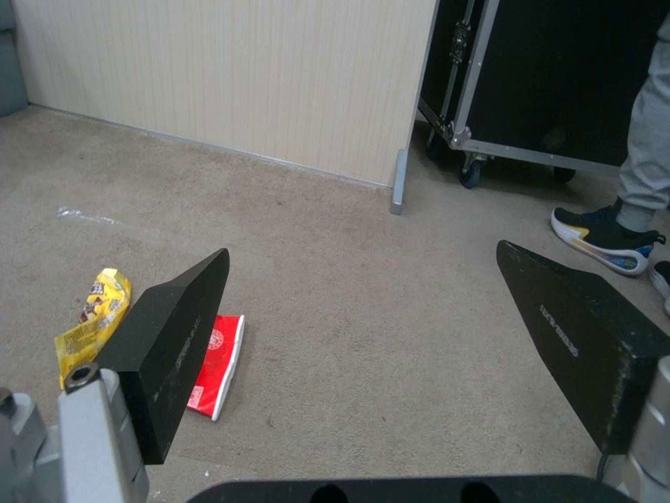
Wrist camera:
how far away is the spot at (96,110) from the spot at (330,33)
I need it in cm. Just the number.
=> 79.1
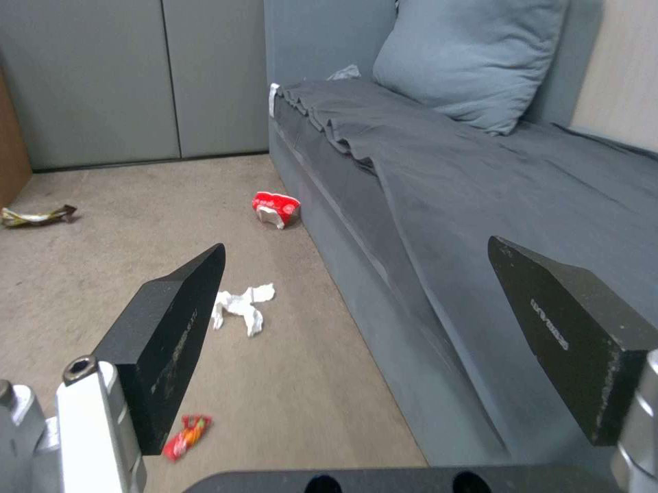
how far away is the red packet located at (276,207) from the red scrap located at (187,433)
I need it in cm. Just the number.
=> 58.9
